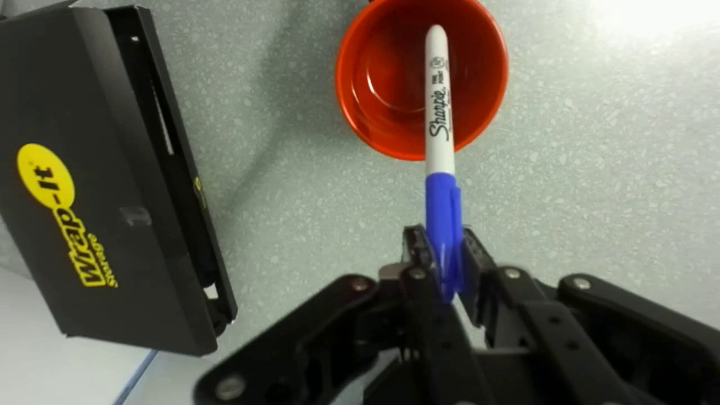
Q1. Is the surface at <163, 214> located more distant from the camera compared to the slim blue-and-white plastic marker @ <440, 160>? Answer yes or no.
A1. yes

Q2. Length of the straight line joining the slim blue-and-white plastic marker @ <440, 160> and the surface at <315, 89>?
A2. approx. 16.0cm

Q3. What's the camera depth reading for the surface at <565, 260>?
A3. approx. 34.8cm

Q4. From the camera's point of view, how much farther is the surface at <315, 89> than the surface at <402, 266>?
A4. approx. 15.9cm

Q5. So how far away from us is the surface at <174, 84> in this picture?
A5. approx. 30.8cm

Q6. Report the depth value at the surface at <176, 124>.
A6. approx. 30.9cm

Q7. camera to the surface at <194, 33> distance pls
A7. approx. 29.3cm

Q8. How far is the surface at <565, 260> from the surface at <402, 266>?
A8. approx. 25.8cm

